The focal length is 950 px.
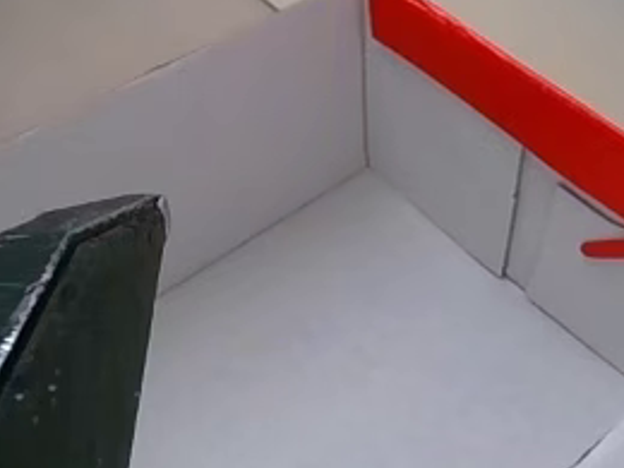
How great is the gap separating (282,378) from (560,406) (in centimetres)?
8.2

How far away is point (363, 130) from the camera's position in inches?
12.71

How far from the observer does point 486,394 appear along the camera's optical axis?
27.8 centimetres

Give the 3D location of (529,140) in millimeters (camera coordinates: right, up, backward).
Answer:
(59, 26, -255)

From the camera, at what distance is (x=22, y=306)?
70 millimetres

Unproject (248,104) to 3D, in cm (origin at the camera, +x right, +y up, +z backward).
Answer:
(-1.8, 3.8, -27.8)

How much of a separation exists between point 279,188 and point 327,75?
1.64 inches

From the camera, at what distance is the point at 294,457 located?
0.27 m

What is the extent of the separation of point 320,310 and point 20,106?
0.497 ft

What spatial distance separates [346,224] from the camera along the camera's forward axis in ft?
1.06

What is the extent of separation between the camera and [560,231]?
0.27 metres

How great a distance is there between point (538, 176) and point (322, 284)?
0.08 meters

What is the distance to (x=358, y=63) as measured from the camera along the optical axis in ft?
0.98

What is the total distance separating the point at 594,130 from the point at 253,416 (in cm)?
12.5

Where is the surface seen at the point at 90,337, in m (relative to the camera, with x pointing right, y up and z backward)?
(-0.017, -0.008, -0.078)

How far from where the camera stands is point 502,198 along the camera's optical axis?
0.918 ft

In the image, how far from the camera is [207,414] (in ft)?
0.92
